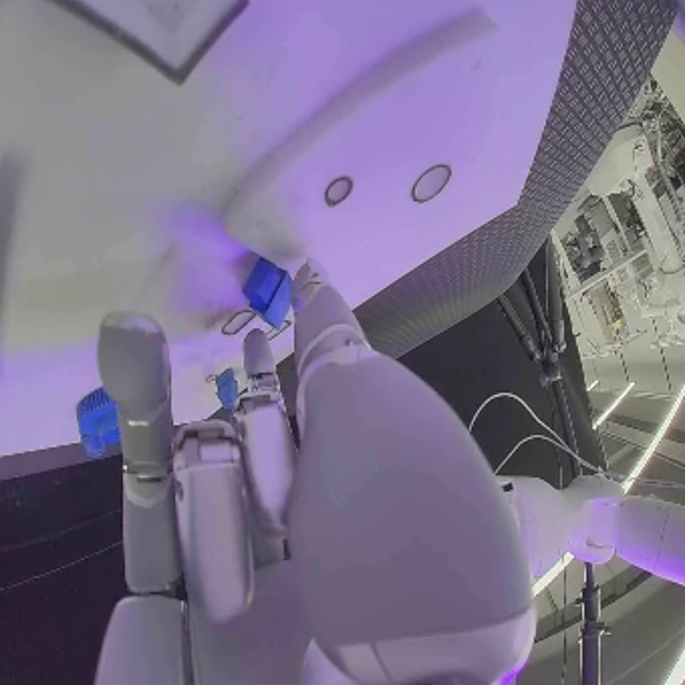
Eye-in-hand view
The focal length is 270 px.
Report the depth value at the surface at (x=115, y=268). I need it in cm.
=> 8.3 cm
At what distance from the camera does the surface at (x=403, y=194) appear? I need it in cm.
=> 12.5 cm
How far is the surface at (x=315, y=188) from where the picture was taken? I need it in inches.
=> 3.9 in
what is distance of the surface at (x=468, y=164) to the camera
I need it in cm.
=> 12.4 cm
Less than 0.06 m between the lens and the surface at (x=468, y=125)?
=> Nope
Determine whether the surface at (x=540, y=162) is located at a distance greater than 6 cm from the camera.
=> Yep
